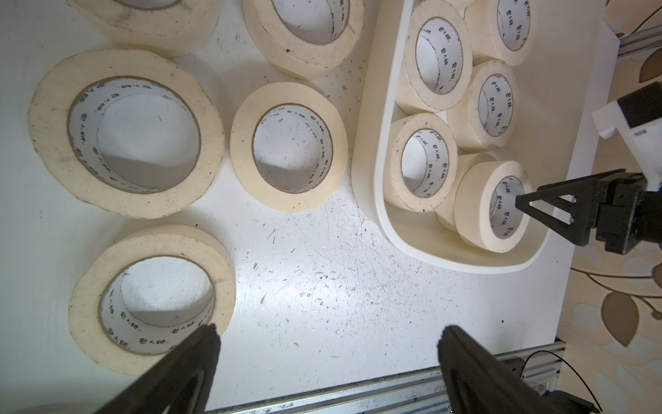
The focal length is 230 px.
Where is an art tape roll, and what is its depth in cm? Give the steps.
Position in the image: (97, 78)
Opposite edges: (96, 206), (156, 55)
Apparent span = sqrt((156 - 96)^2 + (206 - 55)^2) = 162 px
Real span ≈ 11.3 cm
Depth = focal length * real span / apparent span = 230 * 11.3 / 162 = 16.0 cm
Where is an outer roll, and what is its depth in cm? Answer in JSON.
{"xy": [424, 127], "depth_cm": 28.0}
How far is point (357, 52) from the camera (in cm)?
27.6
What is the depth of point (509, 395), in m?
0.060
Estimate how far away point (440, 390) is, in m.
0.409
